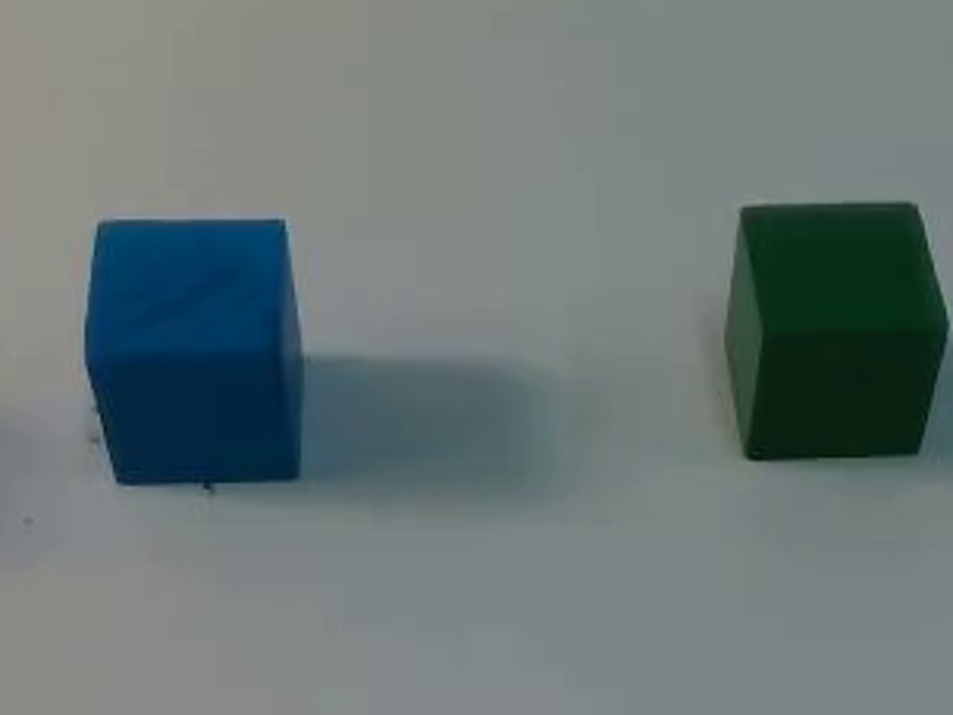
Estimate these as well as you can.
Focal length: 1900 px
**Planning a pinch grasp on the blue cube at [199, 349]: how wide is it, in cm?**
5.2 cm

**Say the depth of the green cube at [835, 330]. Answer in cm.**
Around 48.4 cm.

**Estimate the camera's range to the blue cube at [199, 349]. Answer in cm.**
The depth is 47.3 cm.

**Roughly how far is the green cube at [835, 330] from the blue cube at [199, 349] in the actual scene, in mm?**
Looks like 160 mm.

